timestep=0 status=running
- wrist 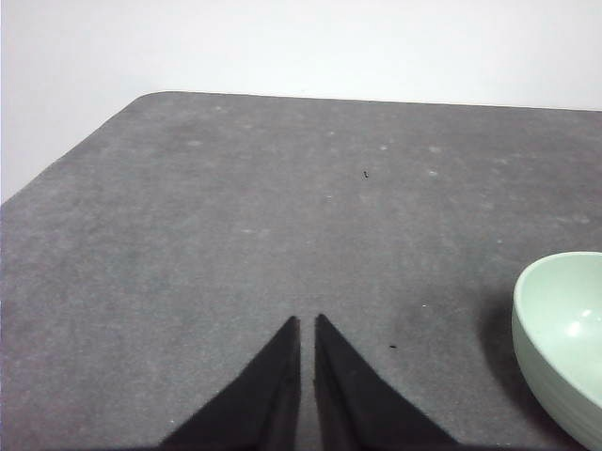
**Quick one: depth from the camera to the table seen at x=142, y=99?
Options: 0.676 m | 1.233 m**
0.676 m

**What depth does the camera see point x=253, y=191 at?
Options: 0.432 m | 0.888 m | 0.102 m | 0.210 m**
0.432 m

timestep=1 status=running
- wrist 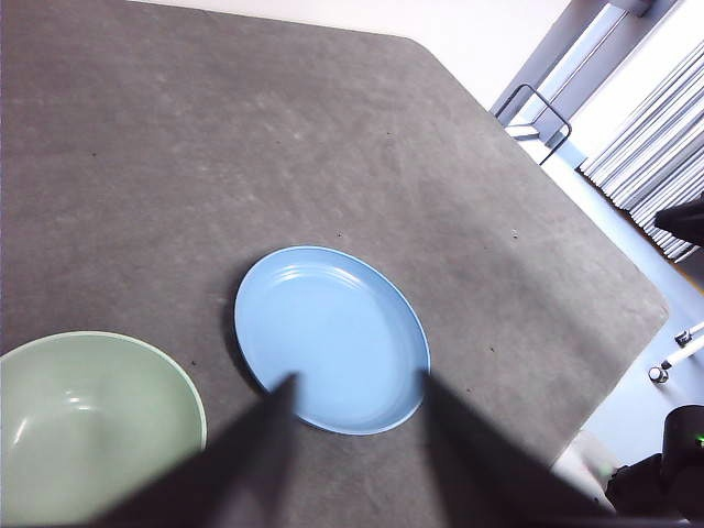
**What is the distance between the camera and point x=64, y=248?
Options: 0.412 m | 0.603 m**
0.412 m

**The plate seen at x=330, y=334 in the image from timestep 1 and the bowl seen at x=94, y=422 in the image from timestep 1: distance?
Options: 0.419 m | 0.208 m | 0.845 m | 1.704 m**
0.208 m

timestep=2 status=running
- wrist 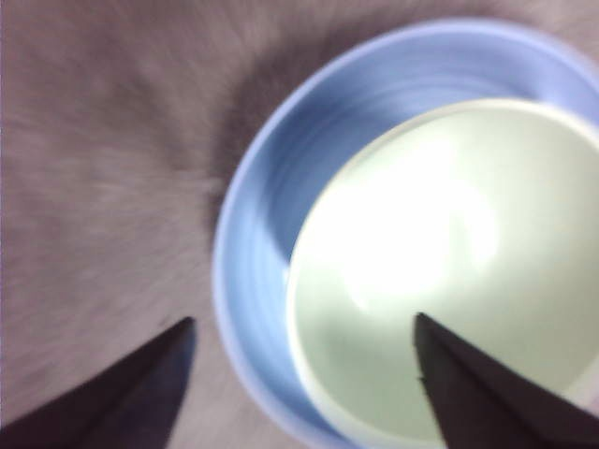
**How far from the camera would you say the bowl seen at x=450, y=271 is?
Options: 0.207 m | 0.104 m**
0.207 m

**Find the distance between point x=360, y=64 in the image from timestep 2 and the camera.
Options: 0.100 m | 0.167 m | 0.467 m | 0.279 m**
0.167 m

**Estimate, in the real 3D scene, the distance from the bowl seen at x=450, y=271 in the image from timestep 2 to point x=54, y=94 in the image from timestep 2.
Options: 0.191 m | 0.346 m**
0.191 m

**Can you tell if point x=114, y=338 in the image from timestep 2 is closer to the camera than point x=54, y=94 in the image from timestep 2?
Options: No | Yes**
No

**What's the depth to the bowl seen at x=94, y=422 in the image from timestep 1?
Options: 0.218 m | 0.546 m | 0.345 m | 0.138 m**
0.345 m

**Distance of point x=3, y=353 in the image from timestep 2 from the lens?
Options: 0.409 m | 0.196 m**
0.196 m

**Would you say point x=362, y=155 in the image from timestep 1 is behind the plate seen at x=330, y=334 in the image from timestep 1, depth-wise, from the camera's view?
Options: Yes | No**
Yes

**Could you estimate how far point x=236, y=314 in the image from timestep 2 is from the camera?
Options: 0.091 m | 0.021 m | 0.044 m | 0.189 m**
0.189 m

